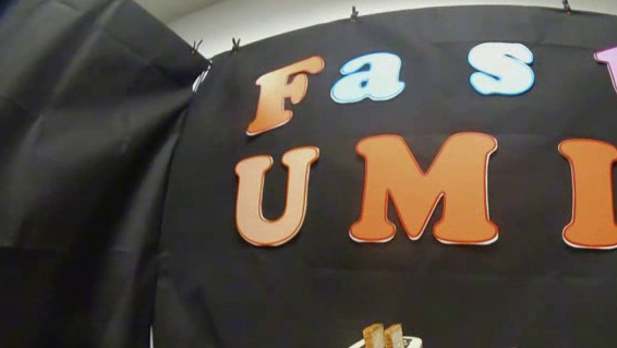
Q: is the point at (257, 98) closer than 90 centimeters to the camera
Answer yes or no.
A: no
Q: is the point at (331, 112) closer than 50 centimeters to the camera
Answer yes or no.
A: no
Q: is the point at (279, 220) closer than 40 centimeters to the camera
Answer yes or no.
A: no
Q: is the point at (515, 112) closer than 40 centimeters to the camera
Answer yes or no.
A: no
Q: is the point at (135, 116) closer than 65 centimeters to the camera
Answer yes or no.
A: no
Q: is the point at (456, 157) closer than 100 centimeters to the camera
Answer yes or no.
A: yes
